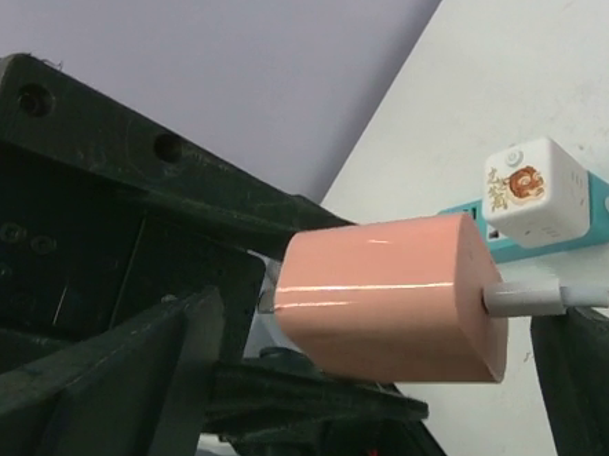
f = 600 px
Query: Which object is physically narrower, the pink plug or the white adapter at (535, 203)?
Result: pink plug
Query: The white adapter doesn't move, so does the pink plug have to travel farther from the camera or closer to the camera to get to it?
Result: farther
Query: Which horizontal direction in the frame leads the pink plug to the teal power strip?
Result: right
